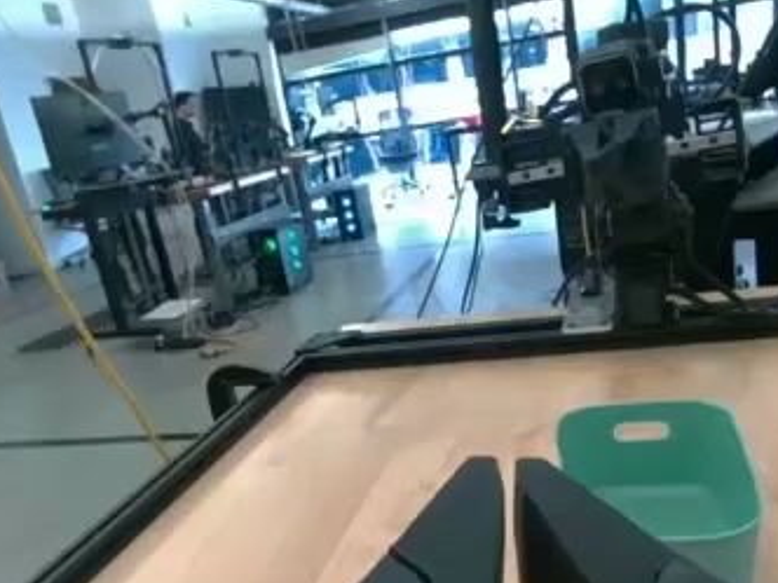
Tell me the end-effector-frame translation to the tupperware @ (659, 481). Right by 4.8 inches, down by 6.7 inches, forward by 12.6 inches.
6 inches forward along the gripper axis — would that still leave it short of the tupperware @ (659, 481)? Yes.
